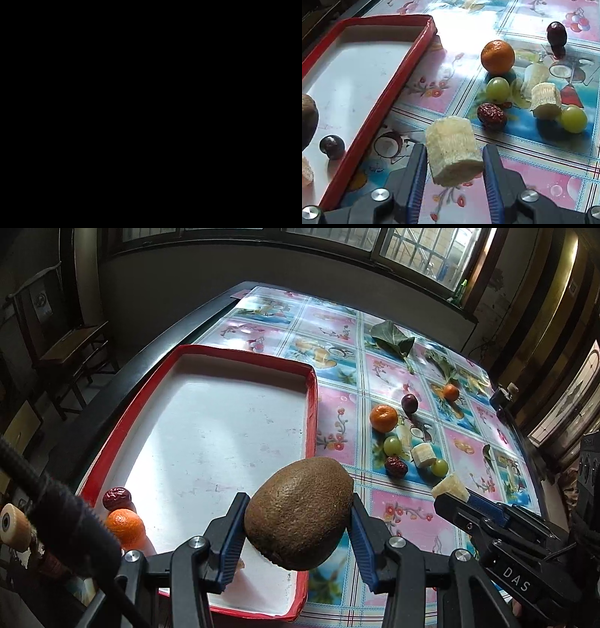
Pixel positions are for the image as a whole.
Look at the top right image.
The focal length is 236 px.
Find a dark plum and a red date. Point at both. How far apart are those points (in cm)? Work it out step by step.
Dark plum: pixel (332, 147), depth ≈ 21.1 cm
Red date: pixel (491, 114), depth ≈ 20.2 cm
Difference in the image plane ≈ 15.9 cm
Depth difference = 21.1 − 20.2 = 0.9 cm
Distance = √(difference in the image plane² + depth difference²) = √(15.9² + 0.9²) = 15.9 cm
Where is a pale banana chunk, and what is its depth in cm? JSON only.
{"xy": [454, 150], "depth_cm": 10.7}
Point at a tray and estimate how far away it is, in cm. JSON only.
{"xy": [395, 93], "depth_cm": 25.1}
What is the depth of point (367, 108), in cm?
26.4
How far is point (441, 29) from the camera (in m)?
0.338
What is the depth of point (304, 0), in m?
1.450
